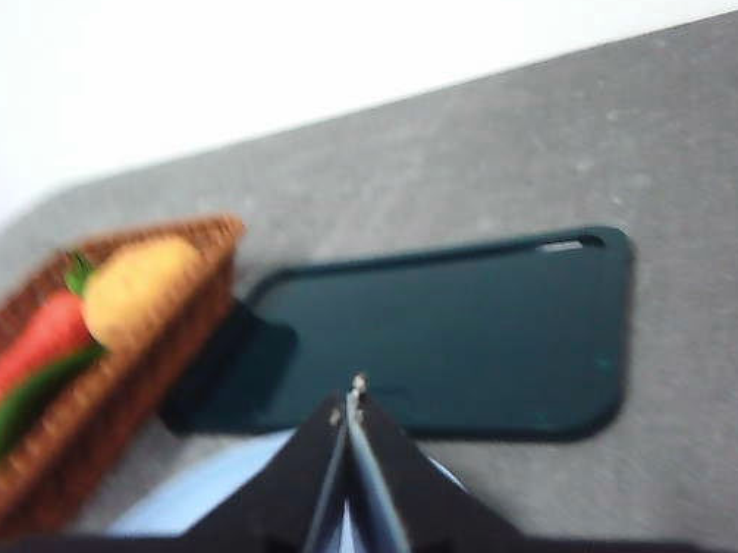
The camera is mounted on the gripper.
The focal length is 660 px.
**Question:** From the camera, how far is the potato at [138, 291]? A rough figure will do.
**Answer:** 0.43 m.

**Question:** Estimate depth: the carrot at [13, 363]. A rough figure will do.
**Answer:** 0.45 m.

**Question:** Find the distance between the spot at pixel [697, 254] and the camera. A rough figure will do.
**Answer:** 0.36 m.

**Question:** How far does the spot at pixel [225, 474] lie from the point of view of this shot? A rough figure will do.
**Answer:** 0.31 m.

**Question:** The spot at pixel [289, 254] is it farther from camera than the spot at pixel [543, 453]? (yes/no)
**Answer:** Yes.

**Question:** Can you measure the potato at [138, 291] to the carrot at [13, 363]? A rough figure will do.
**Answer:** 0.11 m.

